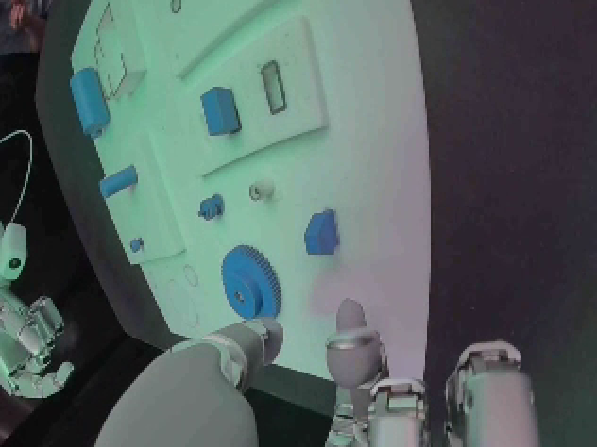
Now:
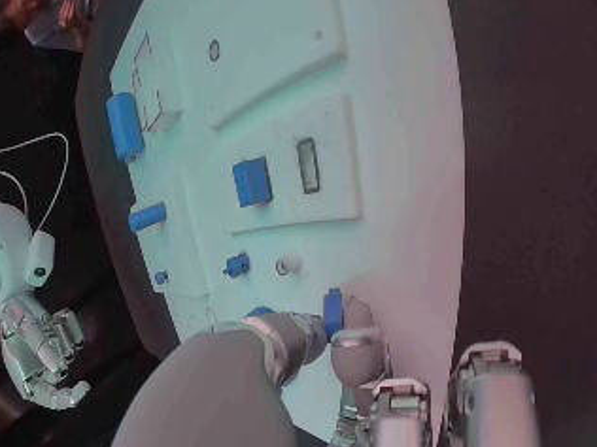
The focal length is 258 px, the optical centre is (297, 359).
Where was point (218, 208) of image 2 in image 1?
[188, 154]
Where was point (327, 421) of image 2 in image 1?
[315, 352]
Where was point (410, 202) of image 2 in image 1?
[373, 102]
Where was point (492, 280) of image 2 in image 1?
[459, 163]
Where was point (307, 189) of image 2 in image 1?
[273, 110]
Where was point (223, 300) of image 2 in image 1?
[200, 251]
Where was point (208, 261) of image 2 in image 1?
[182, 214]
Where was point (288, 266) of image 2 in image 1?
[261, 191]
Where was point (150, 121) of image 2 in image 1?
[114, 87]
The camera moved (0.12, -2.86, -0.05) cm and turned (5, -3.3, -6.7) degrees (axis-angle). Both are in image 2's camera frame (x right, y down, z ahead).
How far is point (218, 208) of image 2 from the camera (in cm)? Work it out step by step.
In image 1: (188, 154)
Lens distortion: too large to triangulate
Depth ~ 19.0 cm
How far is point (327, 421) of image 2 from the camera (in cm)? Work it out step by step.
In image 1: (315, 352)
Lens distortion: too large to triangulate
Depth ~ 23.9 cm
